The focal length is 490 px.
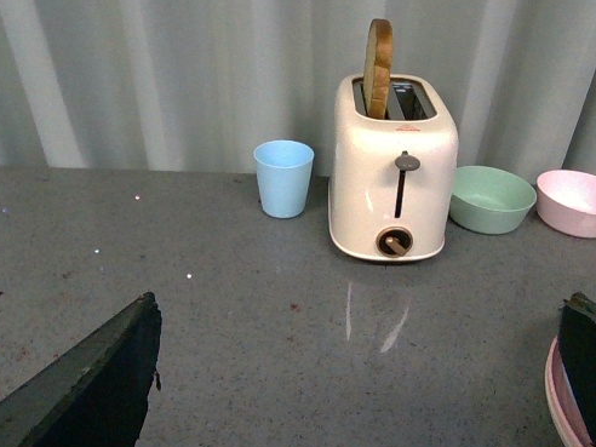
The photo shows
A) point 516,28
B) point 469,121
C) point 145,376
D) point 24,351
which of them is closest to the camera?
point 145,376

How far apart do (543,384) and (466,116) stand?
1.268ft

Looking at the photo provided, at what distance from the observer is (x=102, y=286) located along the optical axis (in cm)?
52.8

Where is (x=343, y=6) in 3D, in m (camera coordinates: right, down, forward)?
(0.059, -0.281, 0.615)

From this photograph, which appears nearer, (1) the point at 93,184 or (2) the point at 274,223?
(2) the point at 274,223

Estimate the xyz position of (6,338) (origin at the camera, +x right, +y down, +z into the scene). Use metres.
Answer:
(-0.275, 0.108, 0.465)

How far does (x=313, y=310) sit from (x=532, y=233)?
0.325 meters

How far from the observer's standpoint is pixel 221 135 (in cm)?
74.4

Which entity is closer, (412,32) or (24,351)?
(24,351)

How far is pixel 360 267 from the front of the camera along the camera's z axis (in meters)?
0.560

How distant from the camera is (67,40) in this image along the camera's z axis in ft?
2.164

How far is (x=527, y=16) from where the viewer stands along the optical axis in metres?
0.617

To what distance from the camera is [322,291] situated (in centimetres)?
52.5

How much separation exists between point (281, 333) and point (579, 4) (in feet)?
1.733

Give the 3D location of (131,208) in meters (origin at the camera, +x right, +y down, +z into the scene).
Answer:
(-0.226, -0.020, 0.663)

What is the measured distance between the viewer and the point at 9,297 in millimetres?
513

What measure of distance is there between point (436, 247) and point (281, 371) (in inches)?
9.23

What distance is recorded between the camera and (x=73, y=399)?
0.070 metres

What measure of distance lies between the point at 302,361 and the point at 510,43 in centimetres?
50.3

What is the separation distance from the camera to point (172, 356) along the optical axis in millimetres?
449

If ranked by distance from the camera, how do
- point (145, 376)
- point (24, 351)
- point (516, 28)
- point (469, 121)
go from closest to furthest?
point (145, 376)
point (24, 351)
point (516, 28)
point (469, 121)

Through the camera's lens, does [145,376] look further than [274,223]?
No

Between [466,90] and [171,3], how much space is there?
413 millimetres
